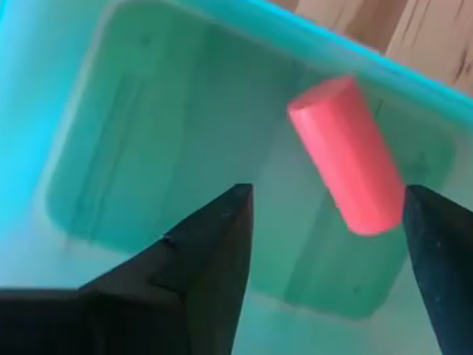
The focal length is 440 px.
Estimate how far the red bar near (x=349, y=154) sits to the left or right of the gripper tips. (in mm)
10 millimetres right
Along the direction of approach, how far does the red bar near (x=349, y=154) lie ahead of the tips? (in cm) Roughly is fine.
about 6 centimetres
